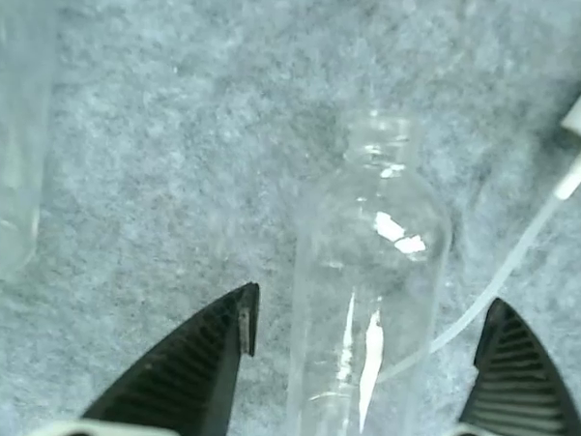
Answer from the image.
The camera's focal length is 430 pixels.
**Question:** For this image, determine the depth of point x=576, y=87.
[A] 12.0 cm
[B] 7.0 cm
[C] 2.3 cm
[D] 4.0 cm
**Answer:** [A] 12.0 cm

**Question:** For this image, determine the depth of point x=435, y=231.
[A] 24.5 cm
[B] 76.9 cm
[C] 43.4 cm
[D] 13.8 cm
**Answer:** [D] 13.8 cm

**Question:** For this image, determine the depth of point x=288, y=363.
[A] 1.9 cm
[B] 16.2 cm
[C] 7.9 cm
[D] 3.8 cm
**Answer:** [B] 16.2 cm

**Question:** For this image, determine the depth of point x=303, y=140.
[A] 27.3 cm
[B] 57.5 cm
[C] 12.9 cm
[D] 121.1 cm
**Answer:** [C] 12.9 cm

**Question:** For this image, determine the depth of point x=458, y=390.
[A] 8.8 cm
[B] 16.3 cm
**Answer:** [B] 16.3 cm

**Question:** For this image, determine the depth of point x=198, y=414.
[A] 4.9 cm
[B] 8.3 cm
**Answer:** [B] 8.3 cm

